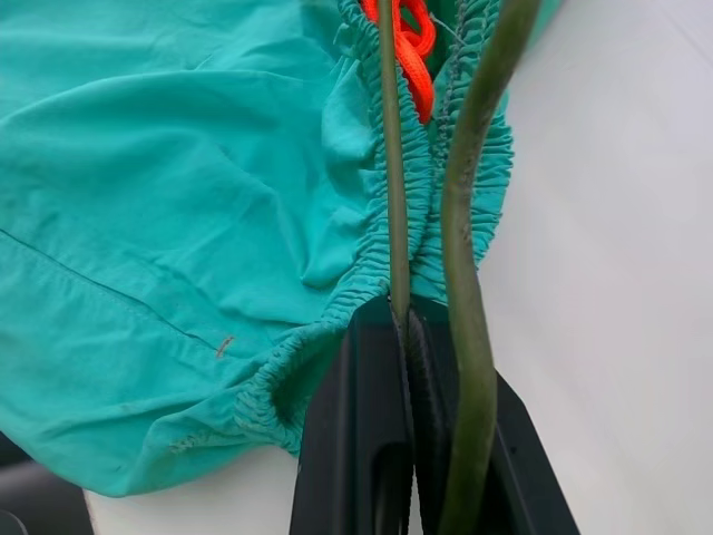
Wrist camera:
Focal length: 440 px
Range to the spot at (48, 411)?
about 12.0 cm
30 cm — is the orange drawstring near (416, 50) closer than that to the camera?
yes
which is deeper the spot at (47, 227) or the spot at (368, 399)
the spot at (47, 227)
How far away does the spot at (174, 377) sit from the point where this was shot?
about 11.7 cm
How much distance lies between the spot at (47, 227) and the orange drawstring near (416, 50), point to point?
about 12.3 cm
